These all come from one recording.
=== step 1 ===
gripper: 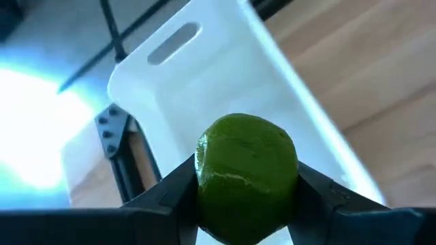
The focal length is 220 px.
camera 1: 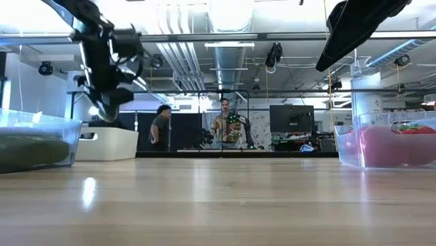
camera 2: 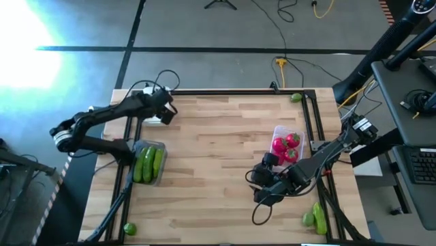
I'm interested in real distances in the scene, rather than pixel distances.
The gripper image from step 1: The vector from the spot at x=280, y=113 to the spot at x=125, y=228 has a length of 0.198 m.
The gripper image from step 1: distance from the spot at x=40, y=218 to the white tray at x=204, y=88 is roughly 0.228 m
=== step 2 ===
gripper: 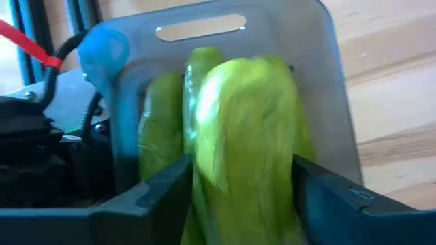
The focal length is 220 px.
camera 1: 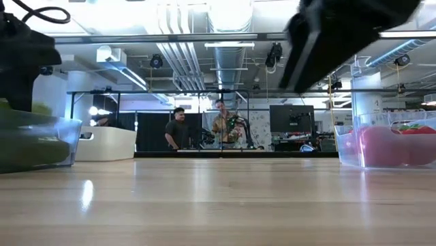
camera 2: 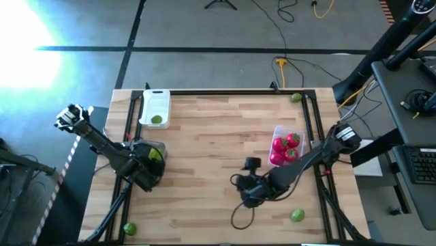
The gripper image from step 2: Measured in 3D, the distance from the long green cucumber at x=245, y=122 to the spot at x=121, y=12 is 0.197 m.
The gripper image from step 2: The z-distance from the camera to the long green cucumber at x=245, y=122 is 0.089 m.
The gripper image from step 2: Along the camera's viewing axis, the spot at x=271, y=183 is 0.089 m out.
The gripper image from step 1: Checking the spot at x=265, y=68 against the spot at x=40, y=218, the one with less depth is the spot at x=40, y=218.
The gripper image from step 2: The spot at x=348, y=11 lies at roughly 0.193 m from the camera.
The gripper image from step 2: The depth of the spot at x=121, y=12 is 0.214 m.
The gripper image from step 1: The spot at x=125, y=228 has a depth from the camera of 0.037 m.
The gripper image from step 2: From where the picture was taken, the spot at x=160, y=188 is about 0.070 m away.
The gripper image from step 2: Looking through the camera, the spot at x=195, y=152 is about 0.097 m away.
